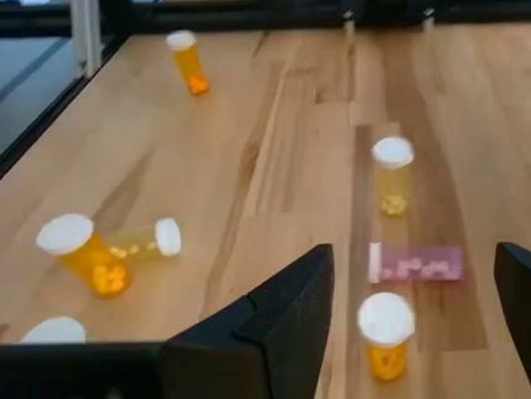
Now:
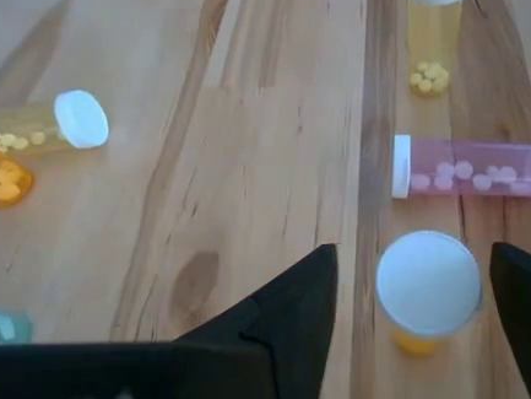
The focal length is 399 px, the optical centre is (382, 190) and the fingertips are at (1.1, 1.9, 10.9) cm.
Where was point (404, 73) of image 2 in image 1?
[377, 201]
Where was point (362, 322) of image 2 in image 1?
[352, 362]
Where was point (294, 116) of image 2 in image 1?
[306, 231]
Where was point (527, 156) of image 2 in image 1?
[456, 254]
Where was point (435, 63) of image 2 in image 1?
[397, 196]
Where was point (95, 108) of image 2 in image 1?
[175, 229]
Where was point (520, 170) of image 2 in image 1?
[451, 263]
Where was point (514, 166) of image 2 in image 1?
[447, 260]
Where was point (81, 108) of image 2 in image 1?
[169, 229]
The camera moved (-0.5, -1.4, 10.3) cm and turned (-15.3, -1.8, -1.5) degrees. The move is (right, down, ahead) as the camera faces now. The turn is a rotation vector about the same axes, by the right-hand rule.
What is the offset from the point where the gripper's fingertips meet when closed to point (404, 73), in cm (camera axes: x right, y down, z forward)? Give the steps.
In image 1: (377, 201)
Lens distortion: small
With the camera's turn undone = (377, 201) rotated by (15.3, 1.8, 1.5) degrees = (391, 93)
Disparity in y = 93 - 73 = 20 px
Pixels from centre = 93 - 190 = -97 px
Depth = (focal length * move down - pixels from centre * move ahead) / disparity = (399 * (-1.4) - (-97) * 10.3) / 20 = (-558.6 - (-999.1)) / 20 = 440.5 / 20 = 22.0 cm
Right of the camera = (x - centre x) * depth / focal length = (404 - 382) * 22.0 / 399 = 1.2 cm
Down from the camera = (y - centre y) * depth / focal length = (73 - 190) * 22.0 / 399 = -6.5 cm
Offset = (right, down, depth) - fingertips = (1.2, -6.5, 22.0) - (1.1, 1.9, 10.9) = (0.1, -8.4, 11.1) cm
Would closing now pinch that exact spot? no
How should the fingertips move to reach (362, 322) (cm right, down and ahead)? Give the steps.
In image 1: (352, 362)
Lens distortion: small
With the camera's turn undone = (352, 362) rotated by (15.3, 1.8, 1.5) degrees = (364, 245)
Disparity in y = 245 - 322 = -77 px
Pixels from centre = 245 - 190 = 55 px
Depth = (focal length * move down - pixels from centre * move ahead) / disparity = (399 * (-1.4) - 55 * 10.3) / (-77) = (-558.6 - 566.5) / (-77) = -1125.1 / (-77) = 14.6 cm
Right of the camera = (x - centre x) * depth / focal length = (362 - 382) * 14.6 / 399 = -0.7 cm
Down from the camera = (y - centre y) * depth / focal length = (322 - 190) * 14.6 / 399 = 4.8 cm
Offset = (right, down, depth) - fingertips = (-0.7, 4.8, 14.6) - (1.1, 1.9, 10.9) = (-1.8, 2.9, 3.7) cm
Would closing now pinch that exact spot? no
